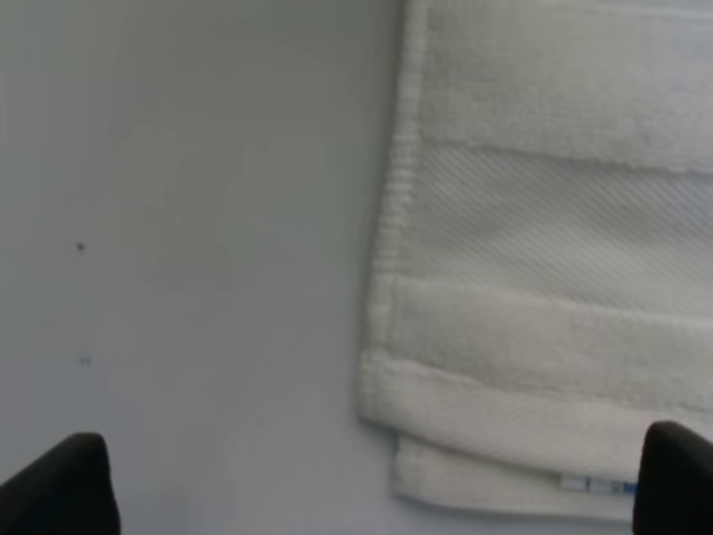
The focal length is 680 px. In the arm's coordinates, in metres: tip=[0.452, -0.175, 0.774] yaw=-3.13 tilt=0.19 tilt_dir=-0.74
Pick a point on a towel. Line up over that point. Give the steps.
Towel: pixel (540, 305)
Where the gripper would land: (384, 371)
Offset right in the picture ≈ 0.032 m
Offset up in the picture ≈ 0.016 m
Picture right, in the arm's axes = (cos(yaw), sin(yaw)) = (cos(-3.13), sin(-3.13)) = (-1.000, -0.012)
Picture up, in the arm's axes = (-sin(yaw), cos(yaw)) = (0.012, -1.000)
Move = offset right · picture right + offset up · picture up = 0.032 · (-1.000, -0.012) + 0.016 · (0.012, -1.000) = (-0.032, -0.016) m
Target = tip + move = (0.452, -0.175) + (-0.032, -0.016) = (0.420, -0.191) m
Length of the move = √((-0.032)² + (-0.016)²) = 0.036 m
Lined up before moving (within 0.02 m)? 0.036 ≥ 0.02, so no
